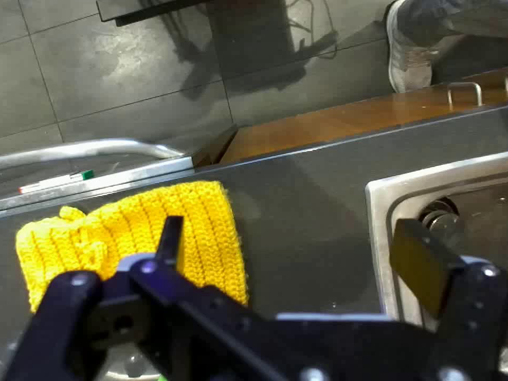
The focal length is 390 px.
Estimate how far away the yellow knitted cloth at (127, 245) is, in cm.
48.1
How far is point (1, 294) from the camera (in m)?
0.53
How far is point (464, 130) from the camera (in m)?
0.41
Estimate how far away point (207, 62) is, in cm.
125.3
